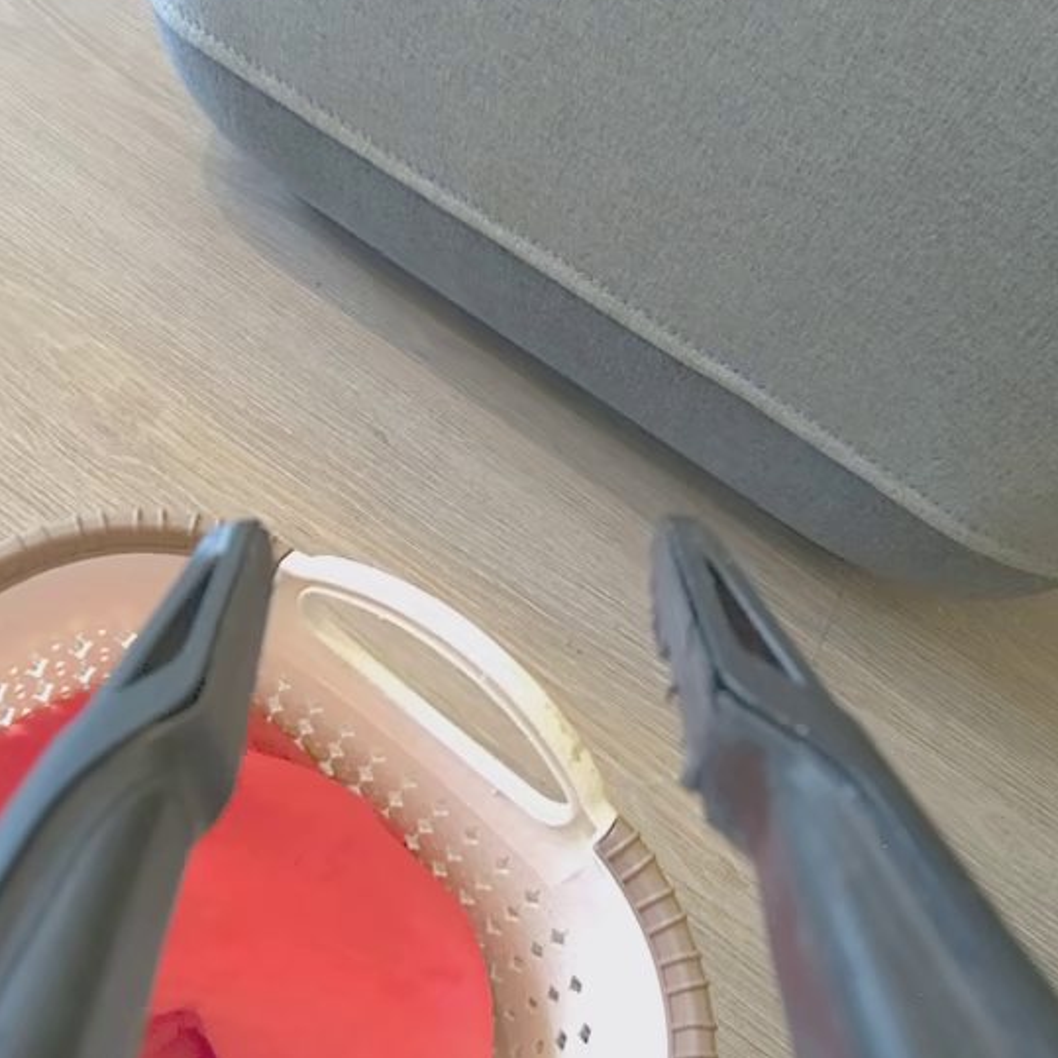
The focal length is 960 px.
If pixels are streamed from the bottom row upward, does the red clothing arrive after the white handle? No.
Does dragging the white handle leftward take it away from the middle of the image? Yes.
